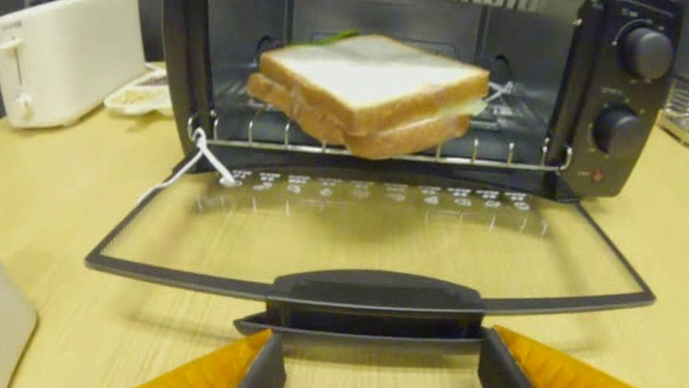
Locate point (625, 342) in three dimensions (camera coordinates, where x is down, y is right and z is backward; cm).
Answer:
(8.8, 14.0, -15.6)

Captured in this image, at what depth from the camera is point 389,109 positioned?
0.199 metres

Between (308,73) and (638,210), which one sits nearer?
(308,73)

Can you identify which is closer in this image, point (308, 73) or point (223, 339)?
point (223, 339)

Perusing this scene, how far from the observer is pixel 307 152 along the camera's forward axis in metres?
0.269

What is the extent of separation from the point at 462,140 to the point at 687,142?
1.371ft

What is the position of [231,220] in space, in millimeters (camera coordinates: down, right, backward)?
(20, -74, -259)

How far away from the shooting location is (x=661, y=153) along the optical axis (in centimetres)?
37.3

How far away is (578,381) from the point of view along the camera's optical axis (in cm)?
9.2

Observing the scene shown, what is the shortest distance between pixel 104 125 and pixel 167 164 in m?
0.147

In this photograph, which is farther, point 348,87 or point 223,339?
point 348,87

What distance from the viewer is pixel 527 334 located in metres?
0.171

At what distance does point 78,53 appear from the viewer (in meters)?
0.349

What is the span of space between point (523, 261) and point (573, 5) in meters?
0.182

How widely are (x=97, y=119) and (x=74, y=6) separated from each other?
6.12 inches

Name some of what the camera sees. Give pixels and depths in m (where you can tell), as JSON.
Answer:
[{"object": "white pop-up toaster", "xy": [66, 56], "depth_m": 0.332}, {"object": "small dish", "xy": [140, 94], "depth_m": 0.414}, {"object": "black toaster oven", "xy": [422, 66], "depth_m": 0.228}, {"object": "wire rack", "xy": [439, 157]}]

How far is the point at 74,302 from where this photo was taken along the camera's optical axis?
18.5 cm

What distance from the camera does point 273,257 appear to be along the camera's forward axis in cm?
22.7
